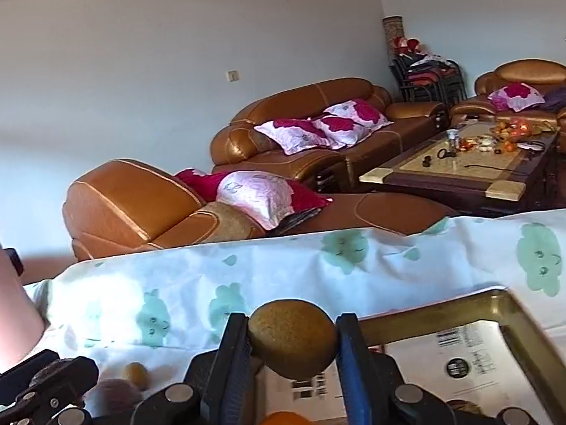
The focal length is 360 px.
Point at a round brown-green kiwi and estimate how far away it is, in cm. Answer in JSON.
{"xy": [293, 338], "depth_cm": 10.7}
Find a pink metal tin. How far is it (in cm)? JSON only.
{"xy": [554, 376], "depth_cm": 16.8}
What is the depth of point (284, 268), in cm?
32.4
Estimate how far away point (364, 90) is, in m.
3.431
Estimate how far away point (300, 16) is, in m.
3.128
